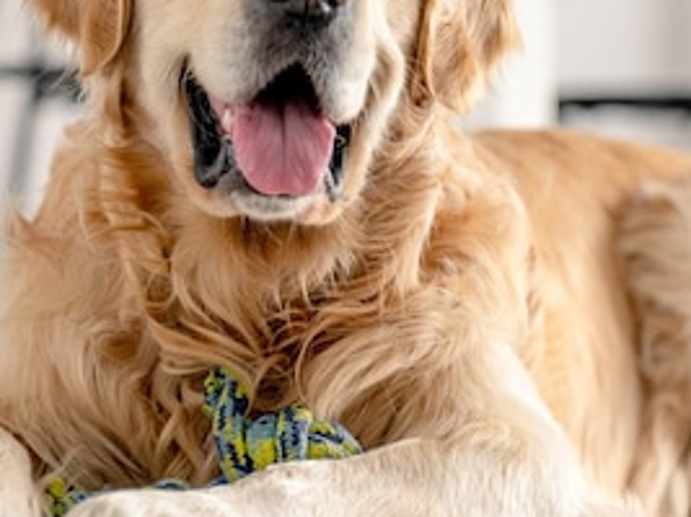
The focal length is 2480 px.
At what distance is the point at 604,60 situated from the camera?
5.09m

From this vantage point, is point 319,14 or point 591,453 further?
point 591,453

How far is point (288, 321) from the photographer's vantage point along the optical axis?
2171 millimetres

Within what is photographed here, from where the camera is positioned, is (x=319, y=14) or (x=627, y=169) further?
(x=627, y=169)

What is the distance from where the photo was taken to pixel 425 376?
2149 millimetres

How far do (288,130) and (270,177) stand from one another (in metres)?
0.04

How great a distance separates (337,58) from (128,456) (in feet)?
1.34

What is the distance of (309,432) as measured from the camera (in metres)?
2.11

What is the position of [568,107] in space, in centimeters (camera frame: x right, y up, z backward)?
(36, 25, -404)

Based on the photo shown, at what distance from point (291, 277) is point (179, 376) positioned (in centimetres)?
13

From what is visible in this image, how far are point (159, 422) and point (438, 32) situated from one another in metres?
0.44

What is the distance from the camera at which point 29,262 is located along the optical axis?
7.30ft

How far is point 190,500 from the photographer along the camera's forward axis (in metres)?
1.89

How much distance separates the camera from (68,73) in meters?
2.49

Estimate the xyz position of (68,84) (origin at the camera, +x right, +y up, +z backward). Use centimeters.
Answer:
(-35, 22, -308)

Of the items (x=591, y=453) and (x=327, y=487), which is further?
(x=591, y=453)

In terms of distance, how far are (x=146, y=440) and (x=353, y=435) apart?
0.59 ft

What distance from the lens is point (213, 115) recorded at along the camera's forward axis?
6.93 ft

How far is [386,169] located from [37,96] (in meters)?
1.76

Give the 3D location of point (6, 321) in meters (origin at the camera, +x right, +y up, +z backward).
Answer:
(-0.30, -0.06, -2.20)

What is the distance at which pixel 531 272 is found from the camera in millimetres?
2399
